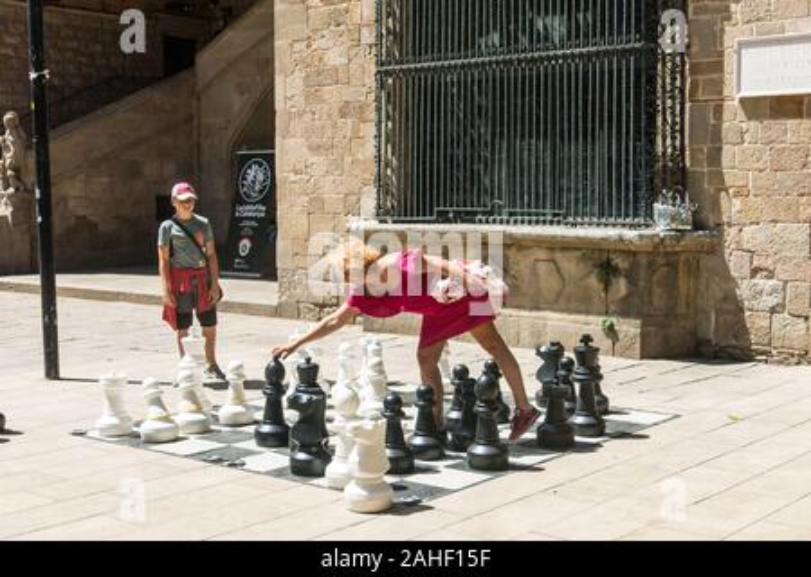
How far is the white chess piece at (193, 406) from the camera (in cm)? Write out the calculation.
Edges: (182, 370), (204, 433)
True size ≈ 41.4 cm
Size in the image = √((204 − 182)² + (433 − 370)²) = 67 px
Focal length ≈ 1140 px
Distance from the camera = focal length × true size ÷ size in the image = 1140 × 41.4 ÷ 67 = 704.4 cm
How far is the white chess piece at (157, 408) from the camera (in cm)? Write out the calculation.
Edges: (144, 379), (172, 441)
True size ≈ 40.2 cm
Size in the image = √((172 − 144)² + (441 − 379)²) = 68 px
Distance from the camera = focal length × true size ÷ size in the image = 1140 × 40.2 ÷ 68 = 673.9 cm
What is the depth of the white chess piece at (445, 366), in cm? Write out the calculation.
Edges: (445, 342), (446, 384)
True size ≈ 31.6 cm
Size in the image = √((446 − 445)² + (384 − 342)²) = 42 px
Distance from the camera = focal length × true size ÷ size in the image = 1140 × 31.6 ÷ 42 = 857.7 cm
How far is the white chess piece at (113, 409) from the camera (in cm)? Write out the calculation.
Edges: (119, 374), (112, 438)
True size ≈ 38.7 cm
Size in the image = √((119 − 112)² + (438 − 374)²) = 64 px
Distance from the camera = focal length × true size ÷ size in the image = 1140 × 38.7 ÷ 64 = 689.3 cm
